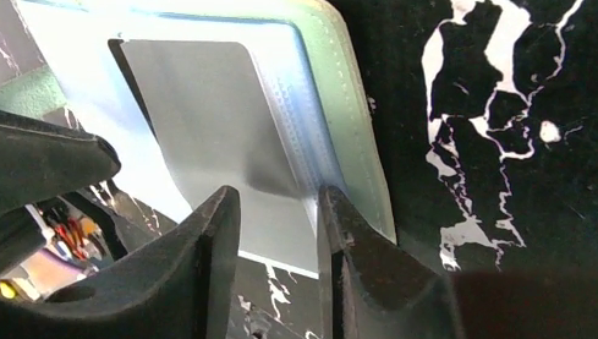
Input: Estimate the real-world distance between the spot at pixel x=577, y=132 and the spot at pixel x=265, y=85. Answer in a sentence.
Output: The spot at pixel x=577, y=132 and the spot at pixel x=265, y=85 are 2.8 inches apart.
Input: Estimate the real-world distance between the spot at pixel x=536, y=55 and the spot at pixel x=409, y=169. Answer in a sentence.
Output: The spot at pixel x=536, y=55 and the spot at pixel x=409, y=169 are 1.8 inches apart.
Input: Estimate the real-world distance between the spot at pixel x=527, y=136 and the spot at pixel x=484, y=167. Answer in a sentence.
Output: The spot at pixel x=527, y=136 and the spot at pixel x=484, y=167 are 0.5 inches apart.
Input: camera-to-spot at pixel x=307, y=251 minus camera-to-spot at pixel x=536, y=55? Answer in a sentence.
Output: The difference in camera distance, the spot at pixel x=307, y=251 minus the spot at pixel x=536, y=55, is 2.9 inches.
